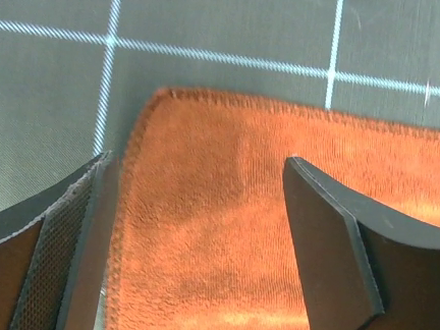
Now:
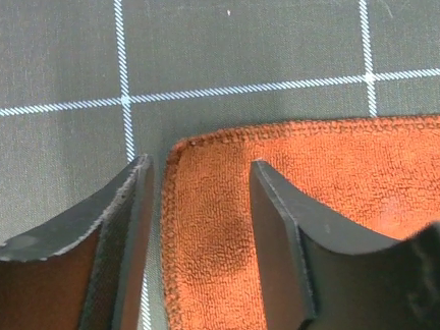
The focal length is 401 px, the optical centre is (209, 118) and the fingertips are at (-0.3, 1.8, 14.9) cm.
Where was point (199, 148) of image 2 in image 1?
[176, 100]
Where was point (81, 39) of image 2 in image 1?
out of view
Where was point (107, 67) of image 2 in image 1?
[99, 5]
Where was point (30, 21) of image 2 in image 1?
out of view
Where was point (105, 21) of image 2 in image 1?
out of view
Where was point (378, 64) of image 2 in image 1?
[340, 64]
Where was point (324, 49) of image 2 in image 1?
[299, 39]
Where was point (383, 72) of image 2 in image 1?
[343, 72]
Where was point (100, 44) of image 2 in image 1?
out of view
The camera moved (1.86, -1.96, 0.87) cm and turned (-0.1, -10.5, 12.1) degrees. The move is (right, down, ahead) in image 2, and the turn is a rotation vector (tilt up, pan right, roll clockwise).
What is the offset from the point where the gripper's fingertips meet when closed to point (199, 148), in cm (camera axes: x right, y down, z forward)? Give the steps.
Match in image 1: (176, 100)
Lens distortion: small
With the camera's turn undone = (176, 100) rotated by (0.1, 10.5, -12.1) degrees = (246, 99)
Disparity in y = 99 - 148 = -49 px
Pixels from centre = 99 - 118 = -19 px
Depth = (focal length * move down - pixels from centre * move ahead) / disparity = (401 * (-1.96) - (-19) * 0.87) / (-49) = (-785.96 - (-16.53)) / (-49) = -769.43 / (-49) = 15.7 cm
Right of the camera = (x - centre x) * depth / focal length = (199 - 209) * 15.7 / 401 = -0.4 cm
Down from the camera = (y - centre y) * depth / focal length = (148 - 118) * 15.7 / 401 = 1.2 cm
From the fingertips = (right, down, depth) - fingertips = (-0.4, 1.2, 15.7) - (-0.3, 1.8, 14.9) = (-0.1, -0.6, 0.8) cm
Is that point where the fingertips would close? maybe
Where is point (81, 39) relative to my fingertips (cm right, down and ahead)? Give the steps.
Match in image 1: out of view, so can't triangulate
Depth ≈ 16.7 cm
Right of the camera = (x - centre x) * depth / focal length = (81 - 209) * 16.7 / 401 = -5.3 cm
Down from the camera = (y - centre y) * depth / focal length = (39 - 118) * 16.7 / 401 = -3.3 cm
From the fingertips = (right, down, depth) - fingertips = (-5.3, -3.3, 16.7) - (-0.3, 1.8, 14.9) = (-5.0, -5.1, 1.8) cm
Is that point where the fingertips would close? no
